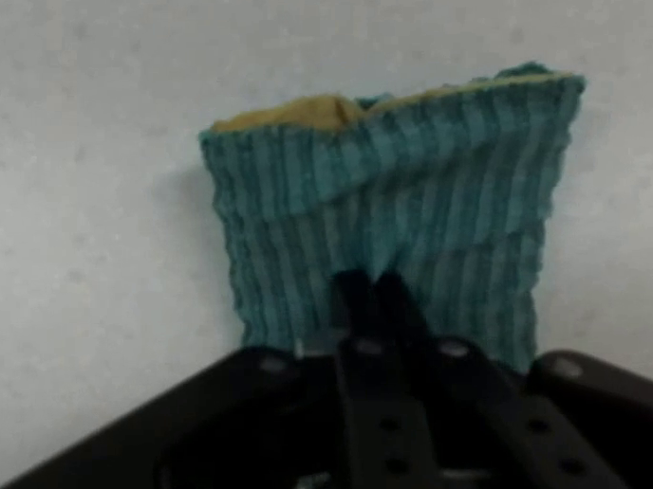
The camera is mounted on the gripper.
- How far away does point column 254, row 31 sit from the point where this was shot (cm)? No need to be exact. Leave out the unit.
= 16
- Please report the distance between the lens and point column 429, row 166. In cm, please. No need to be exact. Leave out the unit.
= 16
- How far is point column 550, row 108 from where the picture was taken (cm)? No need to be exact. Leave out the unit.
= 16
